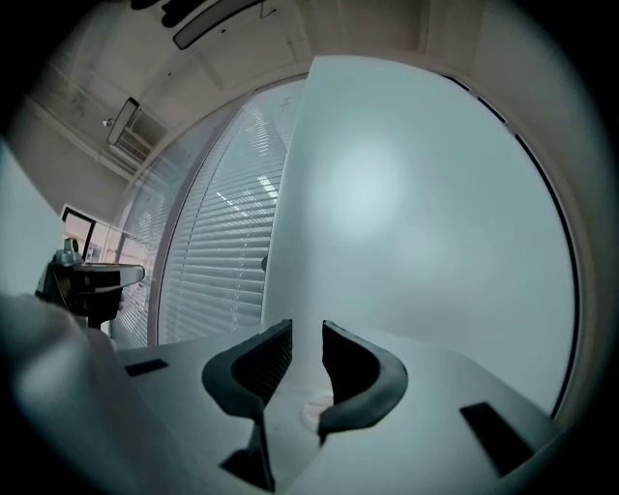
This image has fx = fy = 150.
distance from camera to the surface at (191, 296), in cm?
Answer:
The camera is 29.9 centimeters from the surface at (191, 296).
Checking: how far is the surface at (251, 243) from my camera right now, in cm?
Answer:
29.1 centimeters, roughly.
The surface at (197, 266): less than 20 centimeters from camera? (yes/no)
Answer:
No
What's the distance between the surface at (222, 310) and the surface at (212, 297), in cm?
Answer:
Roughly 4.4 centimeters in a straight line.
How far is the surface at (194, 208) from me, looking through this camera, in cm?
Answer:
About 38.9 centimeters from the camera.
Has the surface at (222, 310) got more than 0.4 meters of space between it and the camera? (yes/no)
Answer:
No
